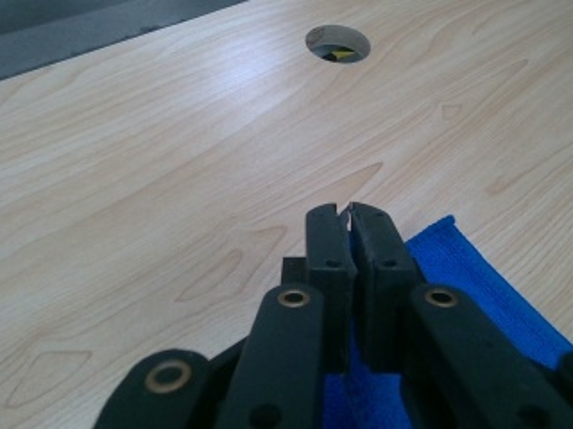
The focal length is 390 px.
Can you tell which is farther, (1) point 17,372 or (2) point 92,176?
(2) point 92,176

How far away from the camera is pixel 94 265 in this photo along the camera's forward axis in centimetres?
17.9

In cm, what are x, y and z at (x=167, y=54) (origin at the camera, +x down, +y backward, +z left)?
(-11.0, -26.9, 8.1)

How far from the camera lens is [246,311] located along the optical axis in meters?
0.170

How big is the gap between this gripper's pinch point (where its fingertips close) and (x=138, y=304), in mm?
102

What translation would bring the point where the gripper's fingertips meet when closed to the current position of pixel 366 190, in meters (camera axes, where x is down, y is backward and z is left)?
(-0.021, -0.099, -0.029)

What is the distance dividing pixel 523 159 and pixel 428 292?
0.204 m

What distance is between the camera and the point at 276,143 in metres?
0.227

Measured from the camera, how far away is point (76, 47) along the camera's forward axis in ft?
3.905

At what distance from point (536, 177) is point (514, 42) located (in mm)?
149

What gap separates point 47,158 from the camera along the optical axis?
0.212 metres

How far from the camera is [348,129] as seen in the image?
23.8 cm

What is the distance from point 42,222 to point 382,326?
0.578 ft

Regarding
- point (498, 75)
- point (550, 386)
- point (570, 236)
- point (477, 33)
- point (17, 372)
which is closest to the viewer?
point (550, 386)

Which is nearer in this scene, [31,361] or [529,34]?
[31,361]

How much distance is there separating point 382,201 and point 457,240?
0.142 feet

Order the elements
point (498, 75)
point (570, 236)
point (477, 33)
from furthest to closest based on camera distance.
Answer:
point (477, 33) > point (498, 75) > point (570, 236)

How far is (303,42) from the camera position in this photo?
0.943 feet

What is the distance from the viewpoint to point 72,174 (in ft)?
0.680

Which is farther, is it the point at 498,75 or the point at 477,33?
the point at 477,33

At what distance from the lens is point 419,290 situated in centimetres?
7.4

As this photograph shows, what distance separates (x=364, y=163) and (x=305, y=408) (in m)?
0.187

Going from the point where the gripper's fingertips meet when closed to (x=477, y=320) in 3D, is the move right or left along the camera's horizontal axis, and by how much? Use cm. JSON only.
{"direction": "right", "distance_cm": 1.7}

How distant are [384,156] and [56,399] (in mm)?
193

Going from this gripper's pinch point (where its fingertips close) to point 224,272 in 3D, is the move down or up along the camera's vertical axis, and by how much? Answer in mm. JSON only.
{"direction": "down", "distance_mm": 19}

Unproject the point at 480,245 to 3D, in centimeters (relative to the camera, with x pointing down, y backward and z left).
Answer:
(1.6, -19.5, -10.0)

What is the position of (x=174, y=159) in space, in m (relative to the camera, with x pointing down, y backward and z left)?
(-0.030, -0.217, 0.061)
